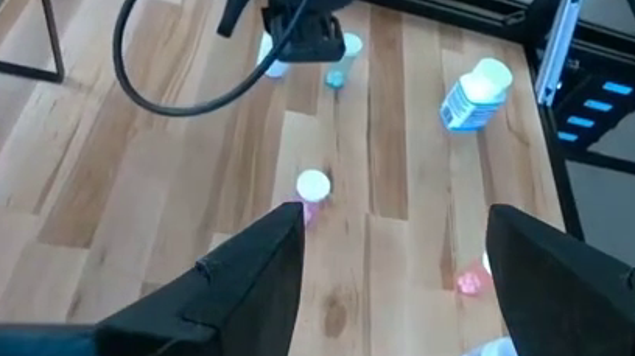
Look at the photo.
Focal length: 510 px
**Question:** Switching this landscape shot to portrait by rotating it 90 degrees to the right, is the white cap near 313,181 above or below the white-capped bottle near 478,92?
Options: above | below
**Answer:** above

**Question:** When shrinking the frame from the left edge only, which survives the crop longest, the white cap near 313,181 or the white-capped bottle near 478,92?
Options: the white-capped bottle | the white cap
**Answer:** the white-capped bottle

**Question:** If a printer prints this photo starting from its top edge, which of the white-capped bottle near 478,92 or the white cap near 313,181 gets printed first?
Options: the white-capped bottle | the white cap
**Answer:** the white-capped bottle

**Question:** A graduated filter darkens the photo progressively toward its bottom edge. Which of the white cap near 313,181 or the white-capped bottle near 478,92 gets darkened more?
Options: the white cap | the white-capped bottle
**Answer:** the white cap

